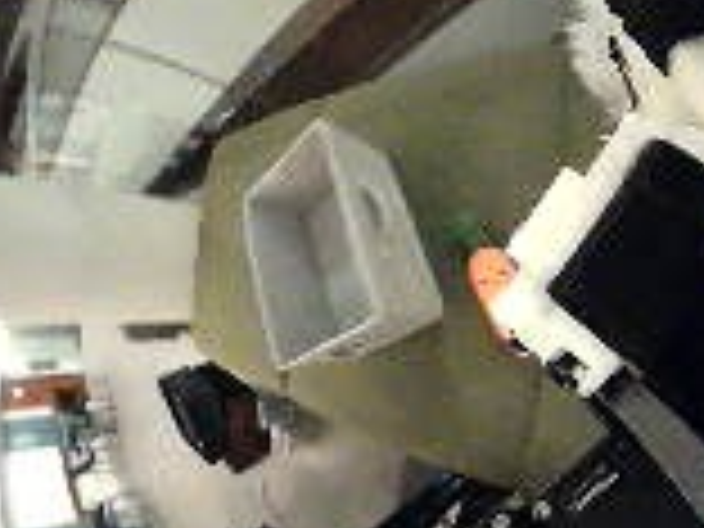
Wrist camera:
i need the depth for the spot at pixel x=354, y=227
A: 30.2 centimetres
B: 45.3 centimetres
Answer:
B: 45.3 centimetres
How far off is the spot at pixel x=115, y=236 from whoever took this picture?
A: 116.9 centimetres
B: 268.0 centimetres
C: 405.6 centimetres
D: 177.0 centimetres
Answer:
A: 116.9 centimetres
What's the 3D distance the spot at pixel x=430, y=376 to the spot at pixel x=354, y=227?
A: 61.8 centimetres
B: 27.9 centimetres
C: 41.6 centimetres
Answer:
B: 27.9 centimetres
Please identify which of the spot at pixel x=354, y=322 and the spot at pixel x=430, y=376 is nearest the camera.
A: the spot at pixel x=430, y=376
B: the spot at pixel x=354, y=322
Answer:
A: the spot at pixel x=430, y=376
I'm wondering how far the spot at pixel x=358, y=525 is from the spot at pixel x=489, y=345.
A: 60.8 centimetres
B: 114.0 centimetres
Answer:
B: 114.0 centimetres
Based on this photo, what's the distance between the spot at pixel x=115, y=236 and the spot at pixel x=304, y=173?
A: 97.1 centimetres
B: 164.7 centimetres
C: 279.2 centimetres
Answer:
A: 97.1 centimetres
